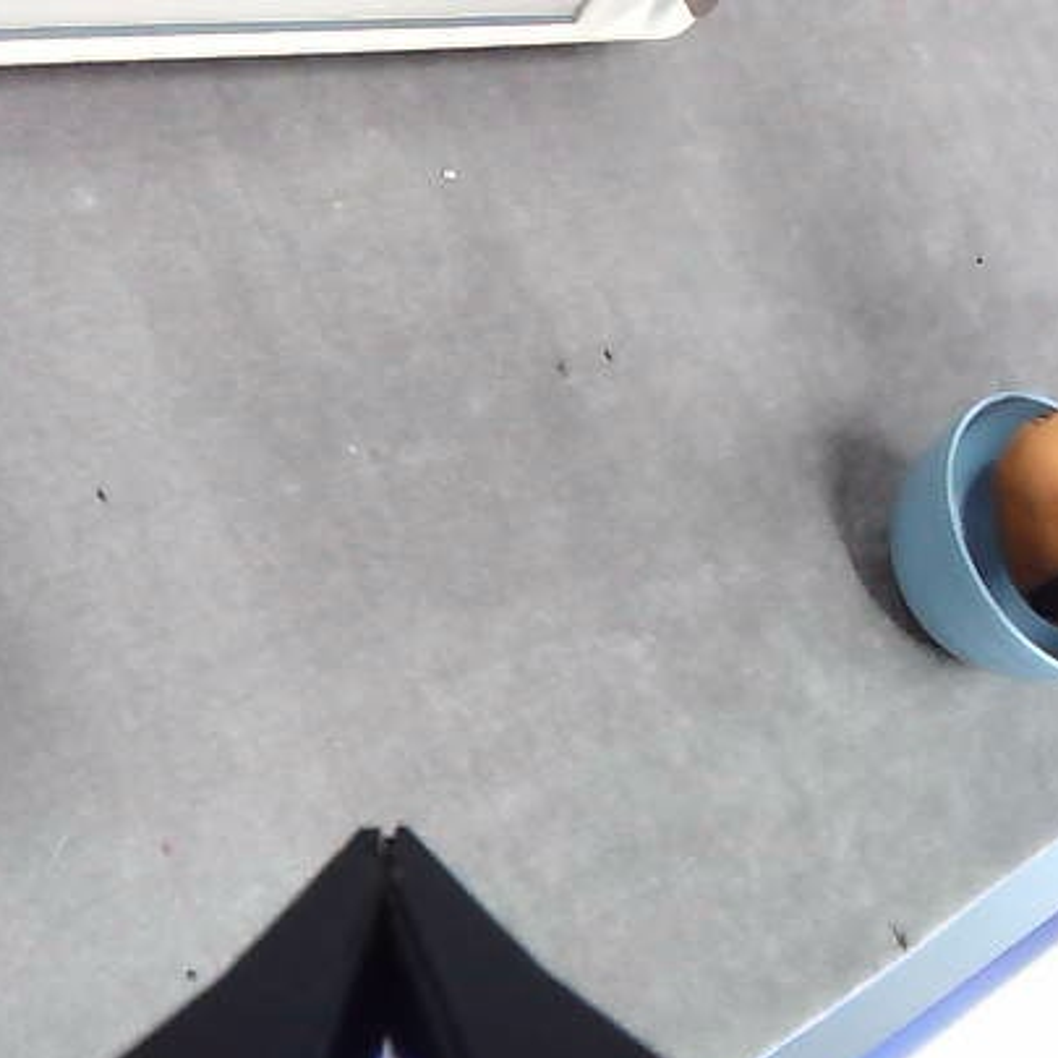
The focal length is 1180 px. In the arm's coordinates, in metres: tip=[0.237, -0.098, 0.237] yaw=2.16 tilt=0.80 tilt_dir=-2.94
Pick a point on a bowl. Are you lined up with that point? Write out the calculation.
Bowl: pixel (965, 599)
Spot straight below the gripper: (78, 1024)
Gap right in the image ≈ 0.307 m
Gap up in the image ≈ 0.153 m
Image right, in the arm's axes = (cos(yaw), sin(yaw)) = (cos(2.16), sin(2.16)) = (-0.556, 0.831)
Image up, in the arm's axes = (-sin(yaw), cos(yaw)) = (-0.831, -0.556)
Move = gap right × image right + gap up × image up = 0.307 × (-0.556, 0.831) + 0.153 × (-0.831, -0.556) = (-0.298, 0.170) m
Target = tip + move = (0.237, -0.098) + (-0.298, 0.170) = (-0.061, 0.072) m
Distance to move = √((-0.298)² + 0.170²) = 0.343 m
Lined up (within 0.02 m)? 0.343 ≥ 0.02, so no
